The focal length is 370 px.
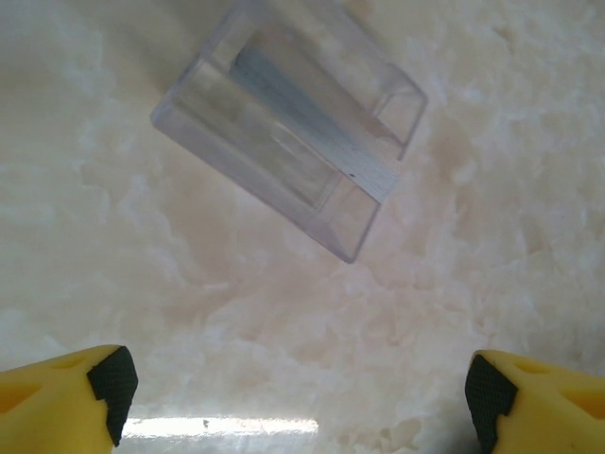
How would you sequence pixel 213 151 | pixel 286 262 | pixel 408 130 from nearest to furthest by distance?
pixel 213 151 → pixel 286 262 → pixel 408 130

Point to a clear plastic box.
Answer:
[288, 124]

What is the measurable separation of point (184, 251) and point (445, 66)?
0.212m

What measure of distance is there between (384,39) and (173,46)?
130 millimetres

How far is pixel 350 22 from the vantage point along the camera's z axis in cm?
22.2

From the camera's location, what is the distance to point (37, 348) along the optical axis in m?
0.178

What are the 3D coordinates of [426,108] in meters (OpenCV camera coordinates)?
(0.089, -0.083, 0.253)

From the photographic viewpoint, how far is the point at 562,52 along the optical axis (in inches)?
11.86

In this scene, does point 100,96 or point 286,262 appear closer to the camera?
point 100,96

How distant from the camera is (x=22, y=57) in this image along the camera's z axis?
0.529 feet

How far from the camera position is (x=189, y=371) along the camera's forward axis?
0.687 feet

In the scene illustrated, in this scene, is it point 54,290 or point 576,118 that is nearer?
point 54,290

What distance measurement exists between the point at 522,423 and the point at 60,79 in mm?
209

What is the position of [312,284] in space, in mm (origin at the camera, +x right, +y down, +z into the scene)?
(10, 34, 234)

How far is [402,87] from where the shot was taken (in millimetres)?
243

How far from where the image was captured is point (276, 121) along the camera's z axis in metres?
0.211

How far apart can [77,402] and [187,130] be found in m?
0.149

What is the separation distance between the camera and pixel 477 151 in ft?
0.908
